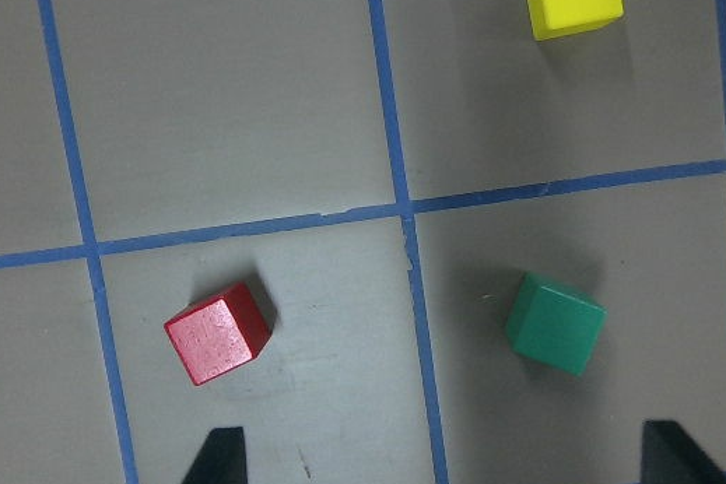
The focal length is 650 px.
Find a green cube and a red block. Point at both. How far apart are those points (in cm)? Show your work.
Green cube: pixel (554, 325), depth ~ 43.6 cm
Red block: pixel (221, 332), depth ~ 44.5 cm
Difference in the image plane ~ 22.6 cm
Depth difference = 44.5 - 43.6 = 0.9 cm
Straight-line distance = sqrt(difference in the image plane**2 + depth difference**2) = sqrt(22.6**2 + 0.9**2) = 22.6 cm
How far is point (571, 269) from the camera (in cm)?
48.4
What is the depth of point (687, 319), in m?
0.48
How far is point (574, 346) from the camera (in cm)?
43.7
